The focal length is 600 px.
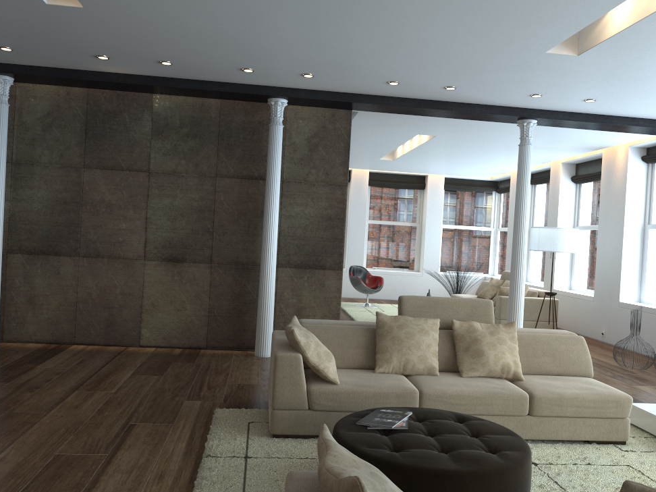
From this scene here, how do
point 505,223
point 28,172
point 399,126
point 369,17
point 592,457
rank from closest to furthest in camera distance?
point 592,457 < point 369,17 < point 28,172 < point 399,126 < point 505,223

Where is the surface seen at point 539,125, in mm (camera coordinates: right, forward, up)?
(2765, 7799, 1570)

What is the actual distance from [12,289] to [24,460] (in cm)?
379

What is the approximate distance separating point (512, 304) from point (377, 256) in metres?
7.40

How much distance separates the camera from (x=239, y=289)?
6.97 m

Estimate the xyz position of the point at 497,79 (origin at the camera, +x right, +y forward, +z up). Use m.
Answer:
(1.64, 5.78, 1.61)

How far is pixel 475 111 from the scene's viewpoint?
6.80 meters

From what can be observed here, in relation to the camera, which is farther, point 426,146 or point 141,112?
point 426,146

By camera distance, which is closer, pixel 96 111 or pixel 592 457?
pixel 592 457

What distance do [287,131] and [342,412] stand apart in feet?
12.8

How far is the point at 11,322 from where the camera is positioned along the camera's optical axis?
264 inches

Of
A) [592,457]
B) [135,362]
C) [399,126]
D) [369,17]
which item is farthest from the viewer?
[399,126]

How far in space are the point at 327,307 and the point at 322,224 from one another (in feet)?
3.23

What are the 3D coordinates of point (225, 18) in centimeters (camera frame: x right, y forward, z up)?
(-78, 455, 173)

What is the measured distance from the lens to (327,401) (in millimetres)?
4009

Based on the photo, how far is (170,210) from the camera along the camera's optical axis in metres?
6.87

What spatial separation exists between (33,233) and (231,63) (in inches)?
119

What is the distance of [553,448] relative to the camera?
411cm

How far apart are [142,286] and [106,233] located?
0.73m

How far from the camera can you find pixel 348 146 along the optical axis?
7079 millimetres

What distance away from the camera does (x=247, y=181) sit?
6.96 meters

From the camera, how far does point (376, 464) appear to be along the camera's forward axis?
111 inches

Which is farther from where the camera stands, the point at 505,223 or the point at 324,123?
the point at 505,223
